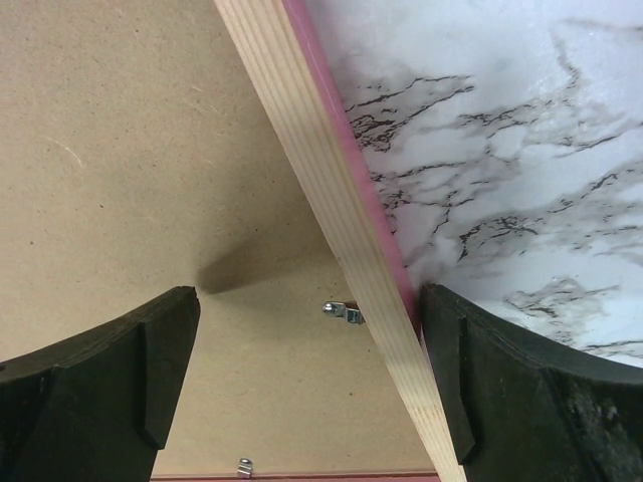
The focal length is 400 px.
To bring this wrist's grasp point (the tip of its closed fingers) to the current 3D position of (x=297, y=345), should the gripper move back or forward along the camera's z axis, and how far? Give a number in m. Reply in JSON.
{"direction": "forward", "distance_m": 0.019}

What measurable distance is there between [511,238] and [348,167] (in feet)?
0.205

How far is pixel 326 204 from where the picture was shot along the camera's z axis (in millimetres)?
120

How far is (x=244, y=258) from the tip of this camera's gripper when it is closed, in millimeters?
28

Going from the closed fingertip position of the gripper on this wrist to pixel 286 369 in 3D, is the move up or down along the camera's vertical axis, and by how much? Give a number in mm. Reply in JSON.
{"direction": "down", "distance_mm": 37}

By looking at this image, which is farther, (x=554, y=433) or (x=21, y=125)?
(x=21, y=125)

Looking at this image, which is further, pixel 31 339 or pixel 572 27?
pixel 31 339

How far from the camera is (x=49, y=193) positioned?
147mm

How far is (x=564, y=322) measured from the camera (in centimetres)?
14.7

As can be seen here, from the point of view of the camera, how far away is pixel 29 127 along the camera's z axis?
5.29 inches

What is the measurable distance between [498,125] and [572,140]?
0.069 ft

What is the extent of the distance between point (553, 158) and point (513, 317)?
6.4 cm

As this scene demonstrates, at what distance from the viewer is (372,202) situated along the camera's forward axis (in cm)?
12.6

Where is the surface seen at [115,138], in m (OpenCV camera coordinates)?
(-0.071, -0.036, 0.132)

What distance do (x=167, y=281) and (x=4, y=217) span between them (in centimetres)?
6.8

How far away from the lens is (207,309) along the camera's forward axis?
16.6 centimetres

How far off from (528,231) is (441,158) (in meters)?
0.039

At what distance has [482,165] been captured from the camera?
0.121 meters

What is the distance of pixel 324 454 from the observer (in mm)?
205

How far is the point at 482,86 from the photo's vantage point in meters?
0.109

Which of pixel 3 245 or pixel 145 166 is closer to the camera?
pixel 145 166

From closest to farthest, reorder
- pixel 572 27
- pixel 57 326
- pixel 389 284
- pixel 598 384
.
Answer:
pixel 598 384 < pixel 572 27 < pixel 389 284 < pixel 57 326

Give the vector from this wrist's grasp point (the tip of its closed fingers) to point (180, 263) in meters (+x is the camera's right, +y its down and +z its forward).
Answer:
(-0.051, -0.012, 0.006)

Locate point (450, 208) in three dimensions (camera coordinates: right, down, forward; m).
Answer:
(0.042, -0.012, 0.131)

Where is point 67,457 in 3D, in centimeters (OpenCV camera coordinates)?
(-4.9, 4.1, 7.4)

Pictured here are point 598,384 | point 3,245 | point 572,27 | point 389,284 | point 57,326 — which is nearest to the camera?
point 598,384

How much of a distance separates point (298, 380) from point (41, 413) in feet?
0.403
